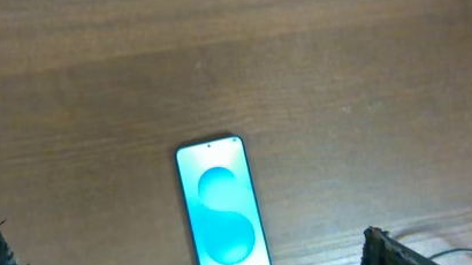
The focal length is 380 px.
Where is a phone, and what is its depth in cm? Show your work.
Location: (233, 256)
Edge pixels: (190, 224), (258, 209)
Apparent span = sqrt((258 - 190)^2 + (224 - 209)^2) = 70 px
Physical span ≈ 7.3 cm
Depth = focal length * physical span / apparent span = 380 * 7.3 / 70 = 39.6 cm
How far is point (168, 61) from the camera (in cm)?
40.8
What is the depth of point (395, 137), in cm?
44.4
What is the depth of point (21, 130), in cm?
37.3
